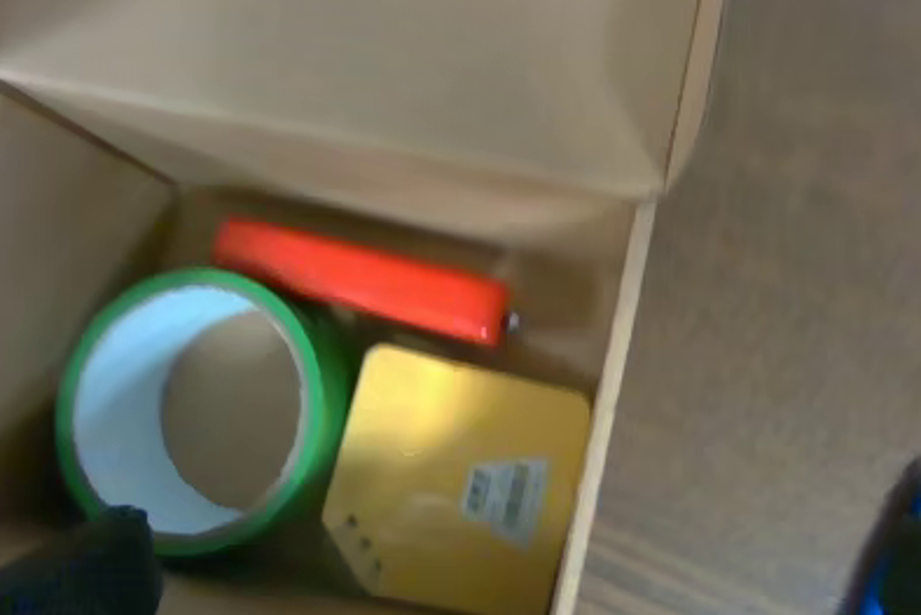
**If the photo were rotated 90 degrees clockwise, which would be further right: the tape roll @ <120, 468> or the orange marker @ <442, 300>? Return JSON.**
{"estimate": "the orange marker"}

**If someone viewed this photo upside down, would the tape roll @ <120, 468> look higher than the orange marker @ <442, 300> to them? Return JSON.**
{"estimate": "yes"}

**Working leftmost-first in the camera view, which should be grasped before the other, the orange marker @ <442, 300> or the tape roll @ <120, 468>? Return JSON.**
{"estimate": "the tape roll"}

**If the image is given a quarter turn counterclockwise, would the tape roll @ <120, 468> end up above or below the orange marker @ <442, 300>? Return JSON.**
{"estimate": "below"}

